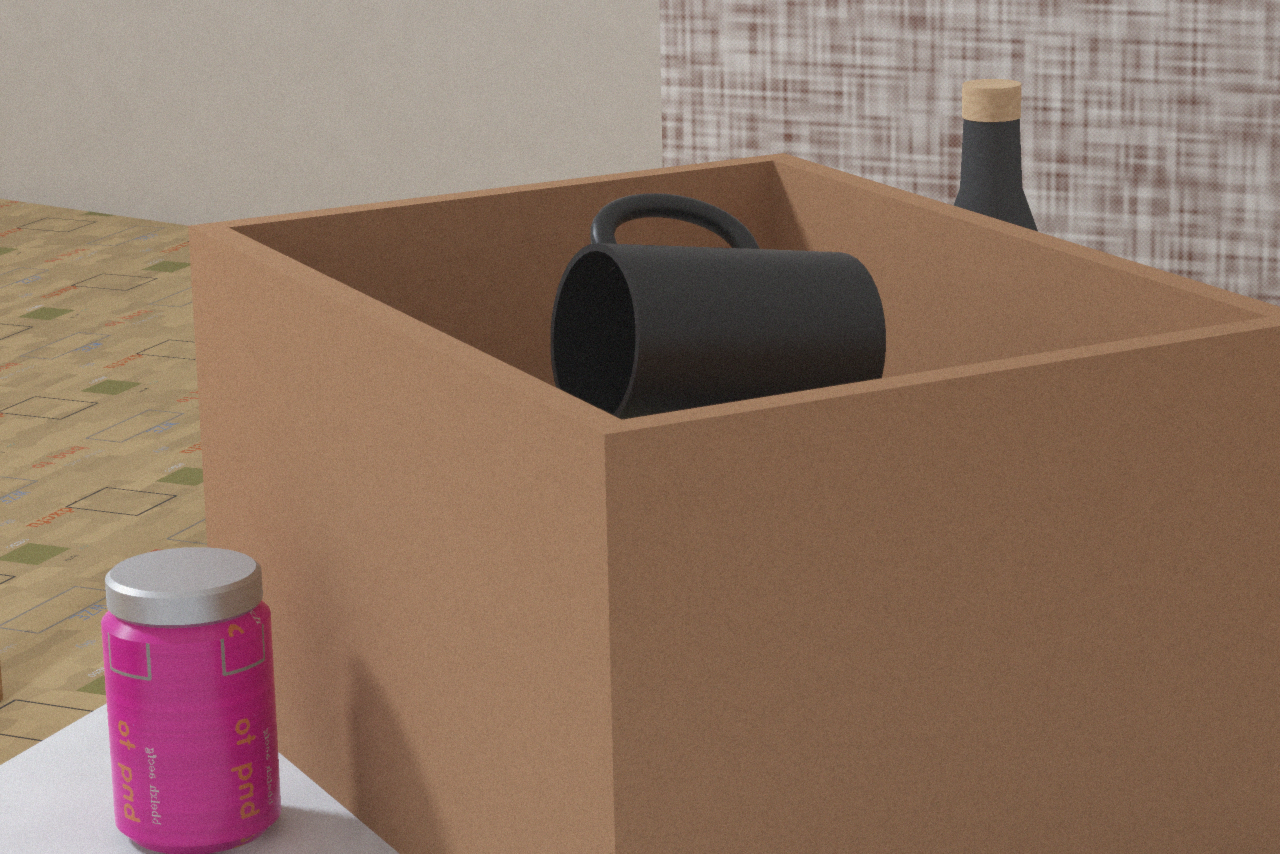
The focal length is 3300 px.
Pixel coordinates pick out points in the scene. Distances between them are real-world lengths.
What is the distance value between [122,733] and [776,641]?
1.011ft

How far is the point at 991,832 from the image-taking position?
1215 mm

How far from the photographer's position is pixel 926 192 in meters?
1.97

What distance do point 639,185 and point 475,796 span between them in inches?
15.08

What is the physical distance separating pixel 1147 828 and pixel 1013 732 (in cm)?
7.9

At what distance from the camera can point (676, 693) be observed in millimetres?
1137

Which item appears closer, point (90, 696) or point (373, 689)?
point (373, 689)

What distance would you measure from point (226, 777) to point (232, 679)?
0.04 m

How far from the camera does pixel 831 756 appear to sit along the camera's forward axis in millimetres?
1173

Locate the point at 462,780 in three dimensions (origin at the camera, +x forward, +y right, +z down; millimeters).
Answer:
(1253, -67, 134)

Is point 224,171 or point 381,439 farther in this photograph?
point 224,171

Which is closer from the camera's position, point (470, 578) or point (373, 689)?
point (470, 578)

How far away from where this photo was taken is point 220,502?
1457mm

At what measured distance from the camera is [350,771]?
1360 millimetres

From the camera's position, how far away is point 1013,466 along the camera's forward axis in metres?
1.18

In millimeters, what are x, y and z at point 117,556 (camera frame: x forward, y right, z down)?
(4108, -650, 161)

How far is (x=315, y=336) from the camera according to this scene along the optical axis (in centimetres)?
132.4
